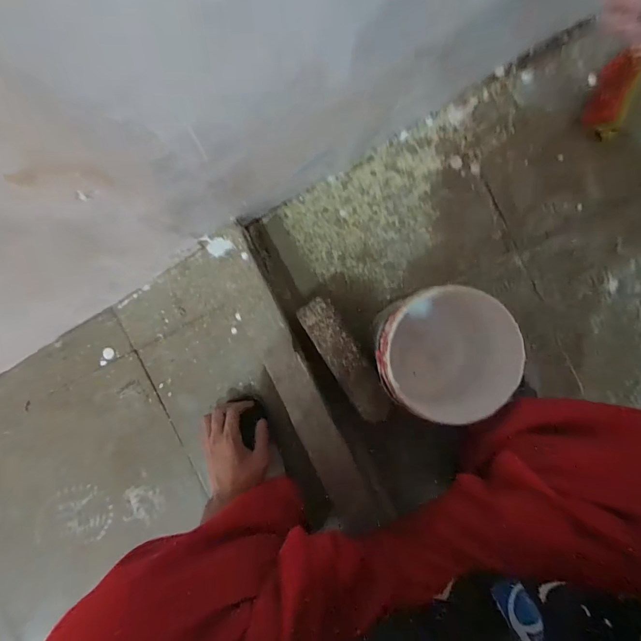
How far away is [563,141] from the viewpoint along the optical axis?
0.662 metres

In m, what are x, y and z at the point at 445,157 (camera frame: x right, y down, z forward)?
(0.221, -0.288, 0.661)

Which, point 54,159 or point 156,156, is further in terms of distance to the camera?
point 156,156

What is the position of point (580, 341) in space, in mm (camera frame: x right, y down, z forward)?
(468, 38, 672)

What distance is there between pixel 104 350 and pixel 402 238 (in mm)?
546

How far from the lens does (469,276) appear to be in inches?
26.63

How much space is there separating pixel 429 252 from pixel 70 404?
67.2 cm

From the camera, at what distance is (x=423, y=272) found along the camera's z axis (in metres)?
0.667

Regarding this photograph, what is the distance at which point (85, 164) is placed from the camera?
30.6cm

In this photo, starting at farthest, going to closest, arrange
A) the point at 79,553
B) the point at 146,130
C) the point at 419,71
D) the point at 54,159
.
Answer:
the point at 79,553 > the point at 419,71 > the point at 146,130 > the point at 54,159

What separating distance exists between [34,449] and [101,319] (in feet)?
0.828

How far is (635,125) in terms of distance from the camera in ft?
2.096

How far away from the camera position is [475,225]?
671 millimetres

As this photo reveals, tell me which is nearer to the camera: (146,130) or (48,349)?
(146,130)

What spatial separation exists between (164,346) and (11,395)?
10.78 inches

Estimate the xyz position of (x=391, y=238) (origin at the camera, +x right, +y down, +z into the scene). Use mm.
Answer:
(126, -146, 665)

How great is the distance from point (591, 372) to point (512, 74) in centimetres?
54.5

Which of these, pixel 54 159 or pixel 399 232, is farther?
pixel 399 232

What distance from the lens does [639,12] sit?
0.210 m

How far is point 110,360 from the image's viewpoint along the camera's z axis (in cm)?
63.1

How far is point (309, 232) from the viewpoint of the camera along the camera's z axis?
66.1 centimetres

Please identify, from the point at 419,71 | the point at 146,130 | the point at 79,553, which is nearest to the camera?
the point at 146,130

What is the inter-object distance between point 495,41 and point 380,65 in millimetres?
260
